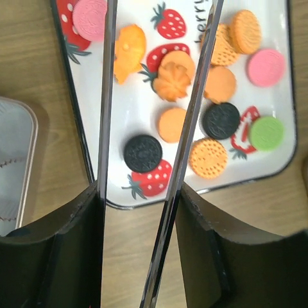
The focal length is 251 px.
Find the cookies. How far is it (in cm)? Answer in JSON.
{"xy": [142, 152], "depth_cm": 29.3}
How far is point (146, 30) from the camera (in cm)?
28.2
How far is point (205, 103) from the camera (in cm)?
30.3
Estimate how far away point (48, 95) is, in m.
0.28
